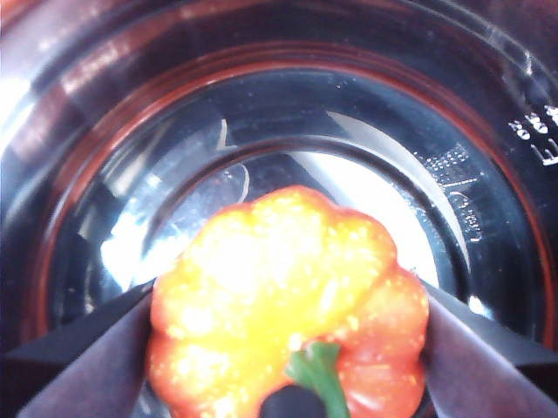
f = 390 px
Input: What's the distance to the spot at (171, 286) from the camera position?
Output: 9.0 centimetres
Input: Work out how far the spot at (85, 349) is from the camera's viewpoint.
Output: 7.0 centimetres
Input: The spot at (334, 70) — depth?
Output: 14.0 centimetres
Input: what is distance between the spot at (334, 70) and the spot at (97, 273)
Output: 11.2 centimetres
